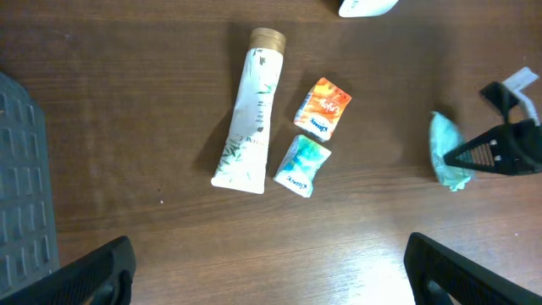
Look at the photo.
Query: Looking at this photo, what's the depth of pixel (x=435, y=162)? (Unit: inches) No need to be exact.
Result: 17 in
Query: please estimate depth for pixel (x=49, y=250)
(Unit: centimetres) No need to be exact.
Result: 31 cm
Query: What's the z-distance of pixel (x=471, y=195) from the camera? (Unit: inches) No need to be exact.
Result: 18 in
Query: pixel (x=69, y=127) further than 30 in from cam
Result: no
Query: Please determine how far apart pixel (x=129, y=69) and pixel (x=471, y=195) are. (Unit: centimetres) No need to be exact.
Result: 57 cm
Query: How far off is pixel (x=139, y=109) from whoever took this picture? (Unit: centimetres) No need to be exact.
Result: 36 cm
